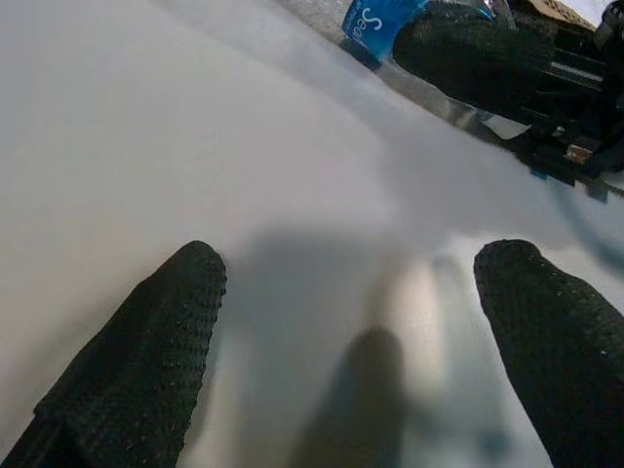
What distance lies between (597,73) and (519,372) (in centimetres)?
12.4

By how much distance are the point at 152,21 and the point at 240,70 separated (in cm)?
3.9

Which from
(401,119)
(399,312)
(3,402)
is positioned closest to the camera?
(3,402)

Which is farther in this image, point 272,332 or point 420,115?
point 420,115

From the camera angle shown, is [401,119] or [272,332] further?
[401,119]

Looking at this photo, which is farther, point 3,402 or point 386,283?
point 386,283

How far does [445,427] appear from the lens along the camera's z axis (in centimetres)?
10.3

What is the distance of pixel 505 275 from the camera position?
84 mm

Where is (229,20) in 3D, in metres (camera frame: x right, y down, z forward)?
(-0.036, -0.090, 0.167)

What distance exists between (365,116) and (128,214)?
0.325 feet

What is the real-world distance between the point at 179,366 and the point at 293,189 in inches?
2.93

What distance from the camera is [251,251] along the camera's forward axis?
4.50 inches

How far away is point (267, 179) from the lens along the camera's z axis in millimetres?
130

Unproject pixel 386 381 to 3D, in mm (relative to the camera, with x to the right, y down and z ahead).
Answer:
(19, 40, 106)

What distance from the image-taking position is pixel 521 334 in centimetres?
7.8

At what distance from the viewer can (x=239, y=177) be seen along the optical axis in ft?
0.416

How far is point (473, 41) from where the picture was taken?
0.139 meters

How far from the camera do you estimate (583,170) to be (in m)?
0.169

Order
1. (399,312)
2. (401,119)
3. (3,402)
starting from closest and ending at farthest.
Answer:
1. (3,402)
2. (399,312)
3. (401,119)

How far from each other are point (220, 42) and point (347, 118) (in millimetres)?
60

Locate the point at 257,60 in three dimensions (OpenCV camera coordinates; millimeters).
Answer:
(-23, -70, 159)

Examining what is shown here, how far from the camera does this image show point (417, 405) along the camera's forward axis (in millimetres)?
105

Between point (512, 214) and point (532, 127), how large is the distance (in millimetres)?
40
